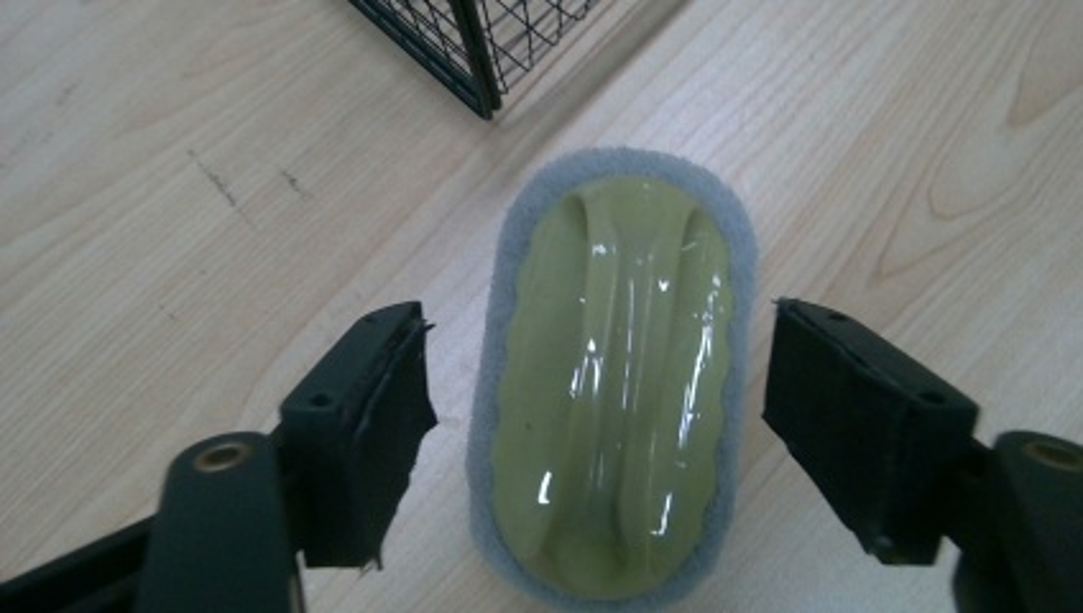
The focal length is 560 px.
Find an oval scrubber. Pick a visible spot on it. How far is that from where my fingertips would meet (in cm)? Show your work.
Where the fingertips would meet: at (592, 338), depth ~ 11.2 cm
Oval scrubber: at (606, 407), depth ~ 14.0 cm
Ahead = object depth - fingertip depth = 14.0 - 11.2 = 2.8 cm
Right of the fingertips ~ 0.6 cm
Down from the fingertips ~ 1.9 cm
Straight-line distance = sqrt(ahead**2 + right**2 + down**2) = sqrt(2.8**2 + 0.6**2 + 1.9**2) = 3.4 cm
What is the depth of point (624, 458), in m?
0.139
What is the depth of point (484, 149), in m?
0.198
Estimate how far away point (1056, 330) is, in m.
0.172
